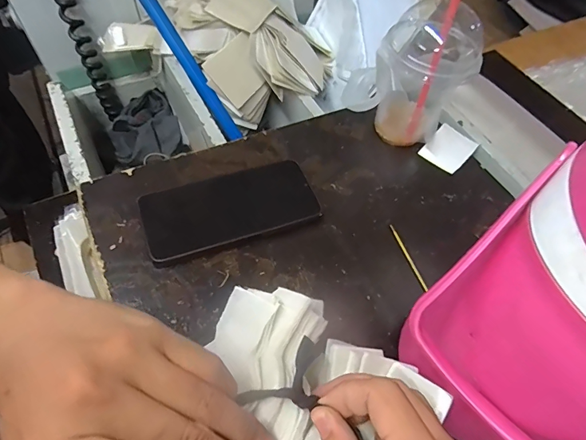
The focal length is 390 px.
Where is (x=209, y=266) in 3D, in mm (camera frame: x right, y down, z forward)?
(-73, 40, 343)

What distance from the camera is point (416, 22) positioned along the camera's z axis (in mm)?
364

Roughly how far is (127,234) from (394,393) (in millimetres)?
267

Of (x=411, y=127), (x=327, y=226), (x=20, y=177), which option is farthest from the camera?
(x=20, y=177)

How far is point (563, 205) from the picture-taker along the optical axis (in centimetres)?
14.9

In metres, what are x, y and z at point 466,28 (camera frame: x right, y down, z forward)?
(0.160, -0.176, 0.361)

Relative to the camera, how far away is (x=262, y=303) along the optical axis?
0.847 feet

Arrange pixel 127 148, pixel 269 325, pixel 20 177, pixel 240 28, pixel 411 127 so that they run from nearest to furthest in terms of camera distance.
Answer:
1. pixel 269 325
2. pixel 411 127
3. pixel 240 28
4. pixel 127 148
5. pixel 20 177

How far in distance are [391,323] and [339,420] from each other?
0.140 metres

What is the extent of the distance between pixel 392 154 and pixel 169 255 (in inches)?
10.65

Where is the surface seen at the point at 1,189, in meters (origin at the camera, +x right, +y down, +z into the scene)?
(-0.923, -0.095, 1.241)

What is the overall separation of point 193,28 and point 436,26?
0.316 metres

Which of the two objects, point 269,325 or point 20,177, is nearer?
point 269,325

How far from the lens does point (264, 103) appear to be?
577 mm

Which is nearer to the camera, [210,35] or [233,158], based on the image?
[233,158]

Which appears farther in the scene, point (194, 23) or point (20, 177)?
point (20, 177)

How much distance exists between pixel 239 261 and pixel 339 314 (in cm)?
9.8

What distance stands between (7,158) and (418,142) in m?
1.231

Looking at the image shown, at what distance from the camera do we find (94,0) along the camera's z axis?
0.531 metres

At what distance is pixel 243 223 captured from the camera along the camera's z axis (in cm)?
35.6

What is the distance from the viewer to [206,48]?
53.4 centimetres

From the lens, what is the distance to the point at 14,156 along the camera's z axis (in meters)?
1.180

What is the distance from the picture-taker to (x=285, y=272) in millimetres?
348
